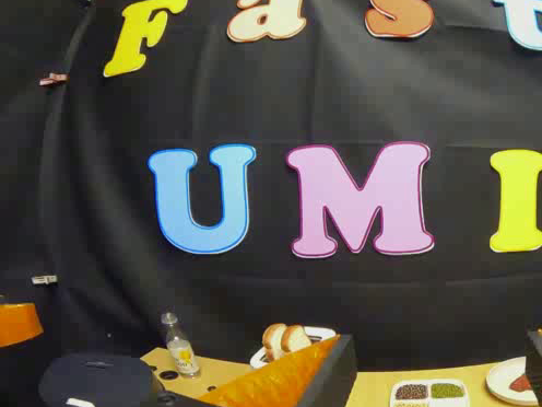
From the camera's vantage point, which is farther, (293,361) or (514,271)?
(514,271)

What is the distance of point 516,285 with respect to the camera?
28.97 inches

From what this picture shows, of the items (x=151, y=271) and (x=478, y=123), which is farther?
(x=151, y=271)

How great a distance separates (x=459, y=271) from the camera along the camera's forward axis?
777mm

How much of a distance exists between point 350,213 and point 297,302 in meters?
0.297

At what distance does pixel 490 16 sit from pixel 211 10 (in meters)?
0.871

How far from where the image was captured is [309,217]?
876 millimetres

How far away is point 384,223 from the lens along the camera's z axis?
828 millimetres

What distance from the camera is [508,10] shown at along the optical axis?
2.470 ft

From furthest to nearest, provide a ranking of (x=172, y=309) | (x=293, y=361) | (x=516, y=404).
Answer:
(x=172, y=309), (x=516, y=404), (x=293, y=361)

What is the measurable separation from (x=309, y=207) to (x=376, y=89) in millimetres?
385

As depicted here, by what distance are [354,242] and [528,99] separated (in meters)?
0.671

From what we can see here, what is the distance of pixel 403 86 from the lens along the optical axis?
32.49 inches

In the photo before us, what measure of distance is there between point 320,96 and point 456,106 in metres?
0.364

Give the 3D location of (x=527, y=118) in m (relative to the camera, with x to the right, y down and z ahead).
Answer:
(0.677, -0.270, 0.737)

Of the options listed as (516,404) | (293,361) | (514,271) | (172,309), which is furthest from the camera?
(172,309)

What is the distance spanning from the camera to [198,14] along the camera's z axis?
3.082ft

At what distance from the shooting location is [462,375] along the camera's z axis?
2.036 ft

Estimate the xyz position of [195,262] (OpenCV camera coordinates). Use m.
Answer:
(-0.224, 0.177, 0.957)

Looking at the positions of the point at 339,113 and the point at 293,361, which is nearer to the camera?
the point at 293,361

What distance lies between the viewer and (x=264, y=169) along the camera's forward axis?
90.9 centimetres

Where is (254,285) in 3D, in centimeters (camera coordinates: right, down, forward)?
(-5.8, 23.7, 91.9)

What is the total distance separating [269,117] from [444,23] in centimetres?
59.0
